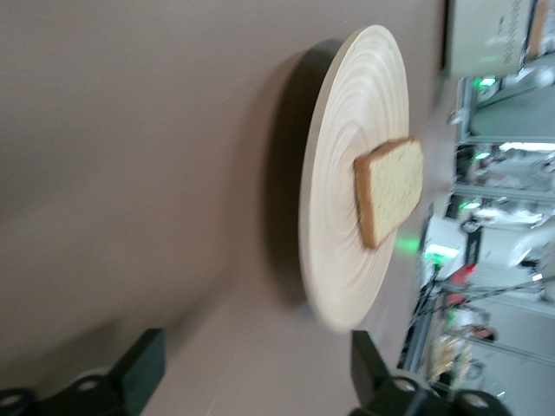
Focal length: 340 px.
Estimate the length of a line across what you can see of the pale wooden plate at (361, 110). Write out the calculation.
Real size ≈ 26.1 cm
Edges: (333, 329), (370, 27)
Size in the image = √((370 - 333)² + (329 - 27)²) = 304 px
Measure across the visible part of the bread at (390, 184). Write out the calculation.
Real size ≈ 11.0 cm
Edges: (386, 142), (395, 229)
Size in the image = √((395 - 386)² + (229 - 142)²) = 87 px
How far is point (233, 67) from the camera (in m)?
0.203
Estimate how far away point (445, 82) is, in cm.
97.8
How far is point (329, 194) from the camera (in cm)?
29.7
